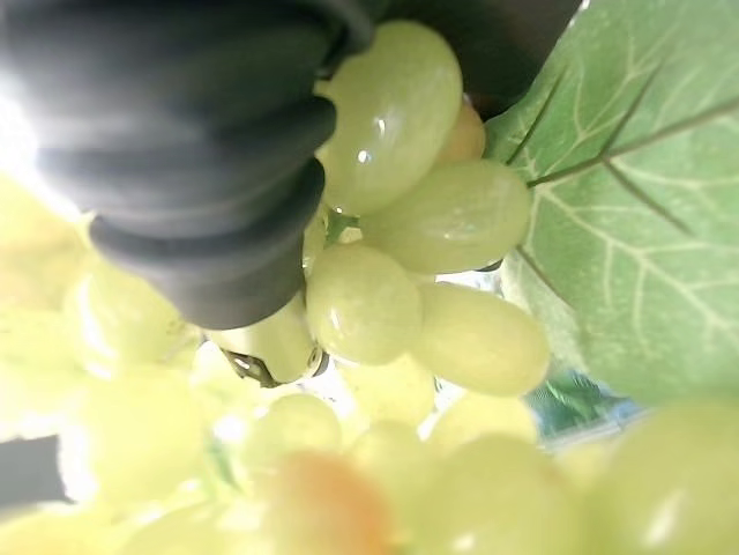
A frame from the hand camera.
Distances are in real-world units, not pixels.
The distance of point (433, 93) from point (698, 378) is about 7.1 cm.
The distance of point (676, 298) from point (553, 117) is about 4.7 cm.
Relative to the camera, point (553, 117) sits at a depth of 8.4 cm.
